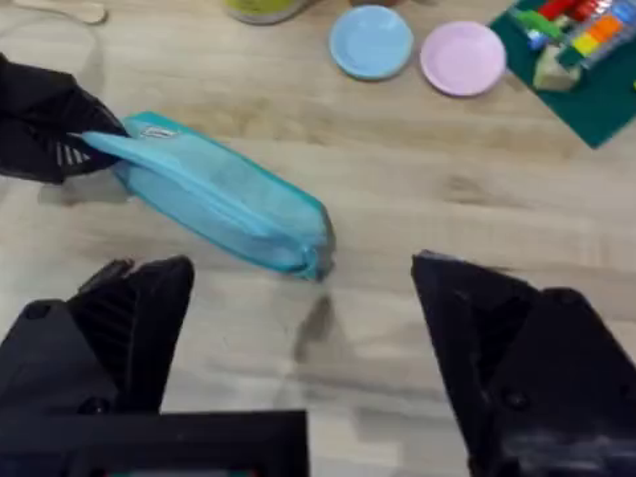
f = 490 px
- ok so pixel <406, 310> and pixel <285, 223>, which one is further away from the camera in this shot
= pixel <406, 310>
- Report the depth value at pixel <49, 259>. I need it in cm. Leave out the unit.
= 46.8
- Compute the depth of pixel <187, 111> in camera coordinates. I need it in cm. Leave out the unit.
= 49.0
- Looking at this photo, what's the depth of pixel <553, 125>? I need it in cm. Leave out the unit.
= 46.3
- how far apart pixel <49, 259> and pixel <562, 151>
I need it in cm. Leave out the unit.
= 50.2
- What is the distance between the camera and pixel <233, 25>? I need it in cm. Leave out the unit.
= 50.7
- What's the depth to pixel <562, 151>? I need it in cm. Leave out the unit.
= 45.8
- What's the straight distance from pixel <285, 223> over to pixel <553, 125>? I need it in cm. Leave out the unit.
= 27.8
